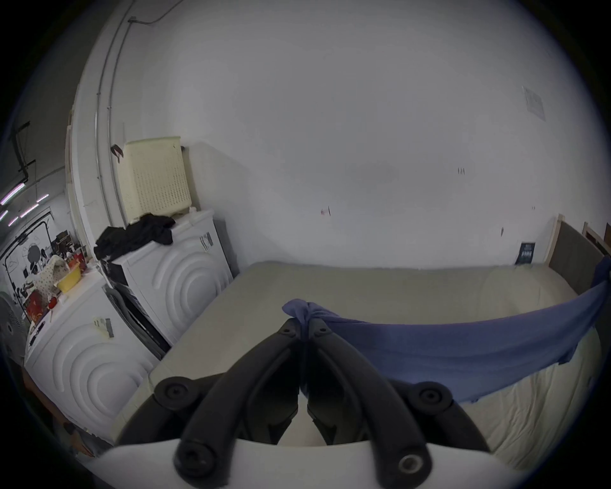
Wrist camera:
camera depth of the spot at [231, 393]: 4.5 cm.
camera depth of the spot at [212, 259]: 89.2 cm.
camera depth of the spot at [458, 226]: 65.1 cm.
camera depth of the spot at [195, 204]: 106.5 cm.
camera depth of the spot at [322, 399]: 7.4 cm.
